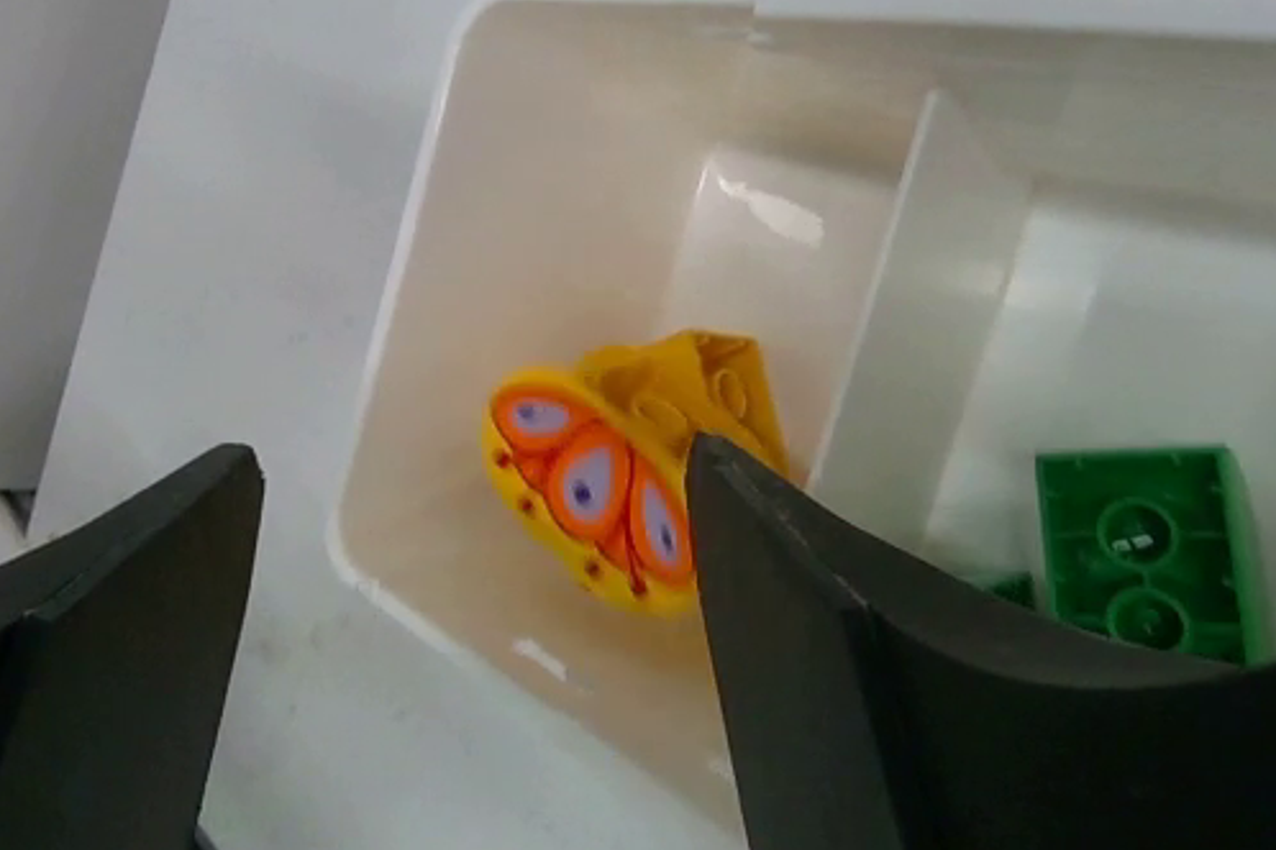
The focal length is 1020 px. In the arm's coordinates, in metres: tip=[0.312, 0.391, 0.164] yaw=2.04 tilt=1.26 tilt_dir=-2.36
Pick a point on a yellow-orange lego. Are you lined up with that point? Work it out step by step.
Yellow-orange lego: at (618, 454)
Where the gripper would land if it went straight down: (873, 509)
Error right in the picture ≈ -0.029 m
Error up in the picture ≈ 0.011 m
Picture right, in the arm's axes = (cos(yaw), sin(yaw)) = (cos(2.04), sin(2.04)) = (-0.452, 0.892)
Picture up, in the arm's axes = (-sin(yaw), cos(yaw)) = (-0.892, -0.452)
Move = error right × picture right + error up × picture up = -0.029 × (-0.452, 0.892) + 0.011 × (-0.892, -0.452) = (0.003, -0.031) m
Target = tip + move = (0.312, 0.391) + (0.003, -0.031) = (0.315, 0.360) m
Distance to move = √(0.003² + (-0.031)²) = 0.031 m
Lined up (within 0.02 m)? 0.031 ≥ 0.02, so no
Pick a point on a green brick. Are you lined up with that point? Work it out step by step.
Green brick: at (1144, 544)
Where the gripper would land if it went straight down: (873, 509)
Error right in the picture ≈ 0.061 m
Error up in the picture ≈ -0.012 m
Picture right, in the arm's axes = (cos(yaw), sin(yaw)) = (cos(2.04), sin(2.04)) = (-0.452, 0.892)
Picture up, in the arm's axes = (-sin(yaw), cos(yaw)) = (-0.892, -0.452)
Move = error right × picture right + error up × picture up = 0.061 × (-0.452, 0.892) + (-0.012) × (-0.892, -0.452) = (-0.017, 0.060) m
Target = tip + move = (0.312, 0.391) + (-0.017, 0.060) = (0.295, 0.451) m
Distance to move = √((-0.017)² + 0.060²) = 0.062 m
Lined up (within 0.02 m)? 0.062 ≥ 0.02, so no
